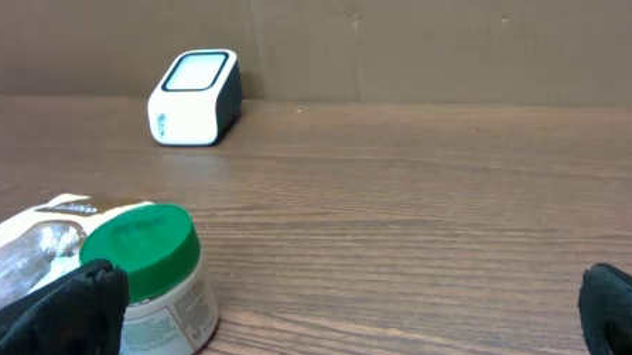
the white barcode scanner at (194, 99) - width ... 111 mm
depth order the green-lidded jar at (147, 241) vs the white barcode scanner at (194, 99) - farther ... the white barcode scanner
